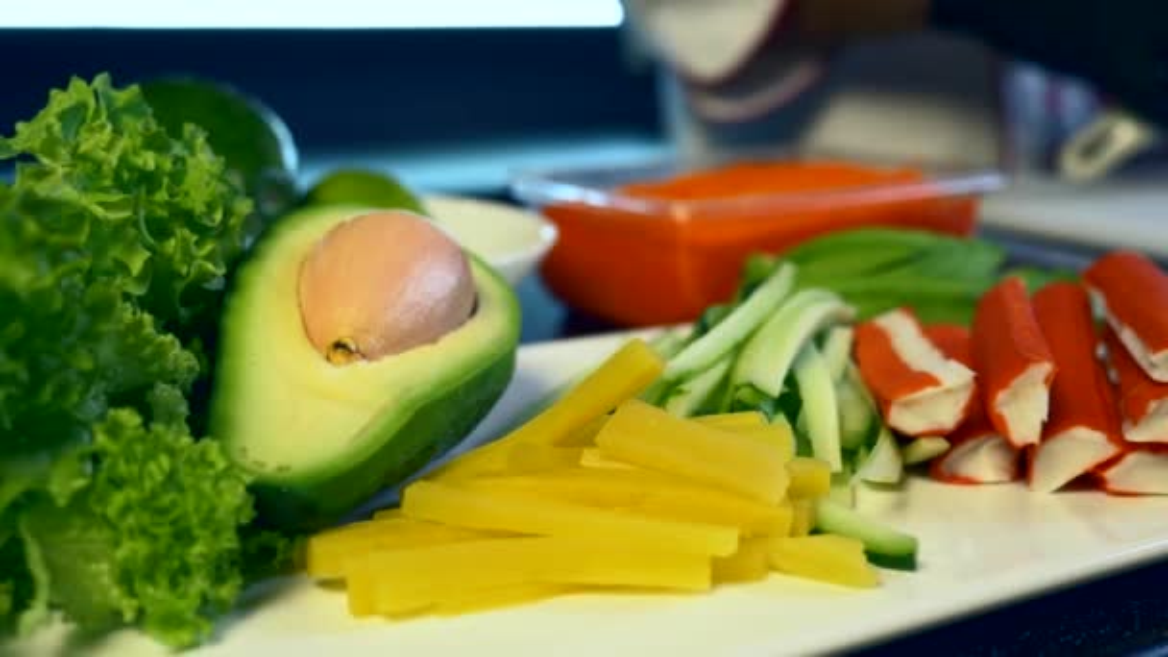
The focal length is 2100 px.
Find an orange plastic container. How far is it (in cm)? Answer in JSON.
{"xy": [721, 223], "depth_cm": 76.0}
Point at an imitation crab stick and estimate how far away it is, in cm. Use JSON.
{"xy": [1072, 392], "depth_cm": 55.6}
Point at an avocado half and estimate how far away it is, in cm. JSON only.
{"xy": [344, 406], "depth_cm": 49.7}
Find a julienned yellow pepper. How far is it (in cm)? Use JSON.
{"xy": [511, 571], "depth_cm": 48.1}
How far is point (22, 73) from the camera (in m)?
0.958
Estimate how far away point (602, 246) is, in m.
0.800
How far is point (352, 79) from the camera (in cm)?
108.1
